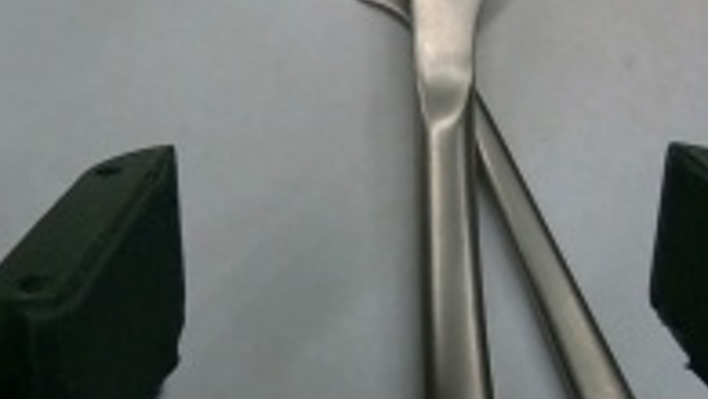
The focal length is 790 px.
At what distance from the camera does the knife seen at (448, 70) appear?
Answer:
15 centimetres
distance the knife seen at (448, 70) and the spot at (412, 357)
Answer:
5 centimetres
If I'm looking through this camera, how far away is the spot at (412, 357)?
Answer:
15 centimetres
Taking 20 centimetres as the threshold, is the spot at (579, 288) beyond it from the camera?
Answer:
no
